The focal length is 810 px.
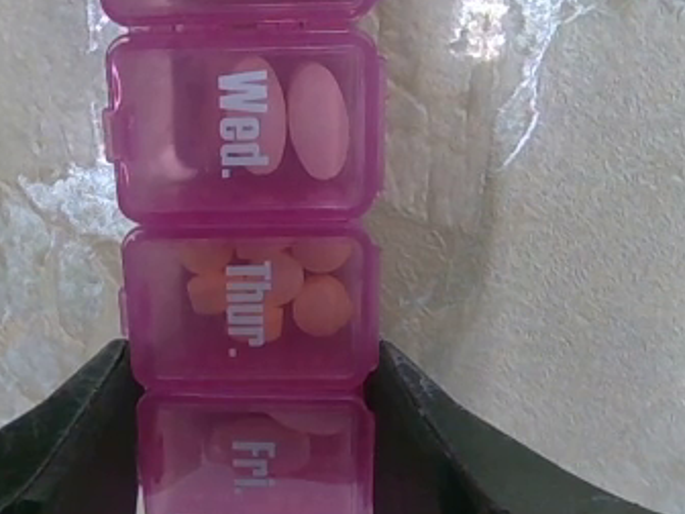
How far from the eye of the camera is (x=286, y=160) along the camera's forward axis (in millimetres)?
118

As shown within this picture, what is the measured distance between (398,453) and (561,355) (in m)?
0.049

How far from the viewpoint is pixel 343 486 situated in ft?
0.445

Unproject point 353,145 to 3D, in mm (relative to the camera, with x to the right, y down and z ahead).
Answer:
(1, -16, 119)

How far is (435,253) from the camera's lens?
0.146 meters

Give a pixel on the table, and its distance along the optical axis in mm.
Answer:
(657, 170), 141 mm

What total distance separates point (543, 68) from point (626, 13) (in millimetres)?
15

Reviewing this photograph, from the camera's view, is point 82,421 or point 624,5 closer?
point 82,421

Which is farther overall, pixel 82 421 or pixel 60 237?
pixel 60 237

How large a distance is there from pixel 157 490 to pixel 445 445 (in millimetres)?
60

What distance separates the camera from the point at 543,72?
0.136 metres

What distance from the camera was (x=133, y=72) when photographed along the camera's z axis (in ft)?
0.371

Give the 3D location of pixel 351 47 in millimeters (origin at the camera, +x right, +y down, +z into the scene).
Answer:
(1, -30, 115)

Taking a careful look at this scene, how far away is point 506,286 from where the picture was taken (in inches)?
5.82

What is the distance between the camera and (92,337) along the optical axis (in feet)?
0.502

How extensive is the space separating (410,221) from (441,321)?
0.79 inches

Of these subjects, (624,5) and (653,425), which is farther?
(653,425)

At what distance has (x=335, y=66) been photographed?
0.115 meters
